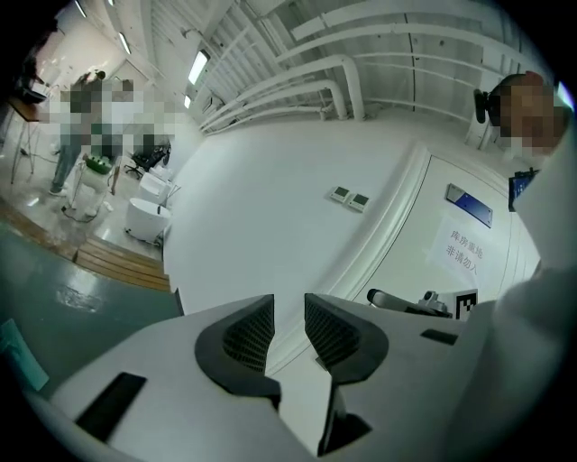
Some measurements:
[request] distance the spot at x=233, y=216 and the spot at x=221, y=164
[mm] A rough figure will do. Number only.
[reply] 1215
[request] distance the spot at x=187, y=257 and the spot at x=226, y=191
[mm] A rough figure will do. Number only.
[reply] 790
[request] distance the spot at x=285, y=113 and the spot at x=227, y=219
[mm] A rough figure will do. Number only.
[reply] 1577
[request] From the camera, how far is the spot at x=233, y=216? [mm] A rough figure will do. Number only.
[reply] 1057
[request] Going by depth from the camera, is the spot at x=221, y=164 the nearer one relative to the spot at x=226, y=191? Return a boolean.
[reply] false
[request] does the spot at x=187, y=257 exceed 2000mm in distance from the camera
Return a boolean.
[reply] false
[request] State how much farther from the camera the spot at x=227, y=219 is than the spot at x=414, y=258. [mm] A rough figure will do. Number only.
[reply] 650
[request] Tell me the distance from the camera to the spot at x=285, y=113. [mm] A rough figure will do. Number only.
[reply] 1477
